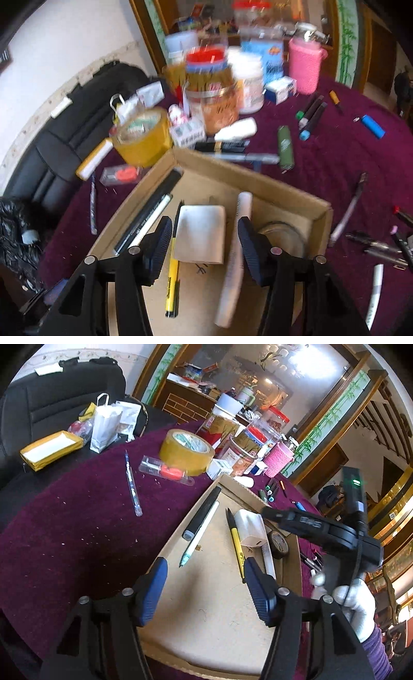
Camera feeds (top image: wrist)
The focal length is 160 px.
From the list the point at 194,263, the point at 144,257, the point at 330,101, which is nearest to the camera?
the point at 144,257

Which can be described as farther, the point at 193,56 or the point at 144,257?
the point at 193,56

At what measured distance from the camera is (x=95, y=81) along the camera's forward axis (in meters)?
0.787

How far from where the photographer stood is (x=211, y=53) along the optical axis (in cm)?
16.5

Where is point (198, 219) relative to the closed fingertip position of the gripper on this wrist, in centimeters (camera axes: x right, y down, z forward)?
(-0.6, 0.4, 2.3)

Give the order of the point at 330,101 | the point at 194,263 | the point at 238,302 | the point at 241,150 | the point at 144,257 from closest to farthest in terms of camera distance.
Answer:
the point at 144,257 < the point at 238,302 < the point at 194,263 < the point at 241,150 < the point at 330,101

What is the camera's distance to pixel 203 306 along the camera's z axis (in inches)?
4.77

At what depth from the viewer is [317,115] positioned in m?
0.233

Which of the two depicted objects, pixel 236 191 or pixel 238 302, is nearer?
pixel 238 302

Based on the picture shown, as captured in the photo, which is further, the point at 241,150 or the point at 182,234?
the point at 241,150

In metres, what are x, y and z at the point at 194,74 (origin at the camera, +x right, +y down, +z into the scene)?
(-0.013, -0.139, 0.180)

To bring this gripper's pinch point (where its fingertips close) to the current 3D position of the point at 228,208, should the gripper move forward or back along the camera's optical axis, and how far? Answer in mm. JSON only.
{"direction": "forward", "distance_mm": 50}

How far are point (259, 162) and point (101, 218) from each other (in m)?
0.260

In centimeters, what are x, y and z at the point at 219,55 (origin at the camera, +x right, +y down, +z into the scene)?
(2.1, -16.4, 16.5)

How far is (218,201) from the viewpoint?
18.7 cm

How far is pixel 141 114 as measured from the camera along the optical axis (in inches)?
10.78

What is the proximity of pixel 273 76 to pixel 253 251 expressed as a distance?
355 millimetres

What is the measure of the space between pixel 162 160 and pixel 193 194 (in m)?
0.060

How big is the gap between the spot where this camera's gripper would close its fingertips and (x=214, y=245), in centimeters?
2.8

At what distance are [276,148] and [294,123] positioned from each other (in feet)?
0.268

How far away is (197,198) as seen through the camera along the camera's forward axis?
0.196 meters

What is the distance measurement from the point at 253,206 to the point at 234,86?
0.171m

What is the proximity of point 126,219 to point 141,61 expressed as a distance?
169.1 centimetres

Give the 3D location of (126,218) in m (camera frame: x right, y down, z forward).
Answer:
(-0.099, 0.052, 0.181)

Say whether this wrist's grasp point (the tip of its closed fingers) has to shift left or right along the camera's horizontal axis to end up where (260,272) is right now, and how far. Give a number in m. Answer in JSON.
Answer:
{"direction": "right", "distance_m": 0.026}

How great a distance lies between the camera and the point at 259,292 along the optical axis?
0.118 m

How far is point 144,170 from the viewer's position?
0.248 meters
